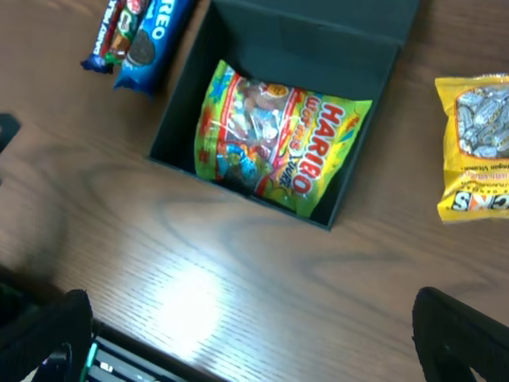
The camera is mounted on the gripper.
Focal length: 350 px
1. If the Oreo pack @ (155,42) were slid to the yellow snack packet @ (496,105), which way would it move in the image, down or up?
Down
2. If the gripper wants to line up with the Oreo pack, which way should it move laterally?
Left
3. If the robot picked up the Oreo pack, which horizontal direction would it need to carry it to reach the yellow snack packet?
Right
